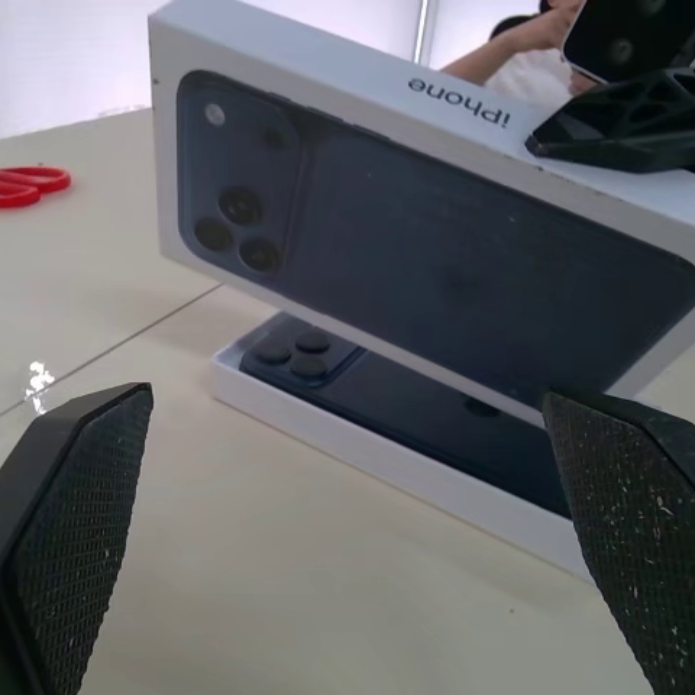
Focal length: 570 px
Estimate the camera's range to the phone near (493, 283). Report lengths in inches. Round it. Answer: Roughly 6 inches.
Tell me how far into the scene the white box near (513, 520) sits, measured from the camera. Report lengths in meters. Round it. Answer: Somewhere near 0.20 meters.
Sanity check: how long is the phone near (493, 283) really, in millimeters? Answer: 151 millimeters or so.
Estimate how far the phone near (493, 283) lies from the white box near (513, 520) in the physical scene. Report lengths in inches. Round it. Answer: My estimate is 3 inches.
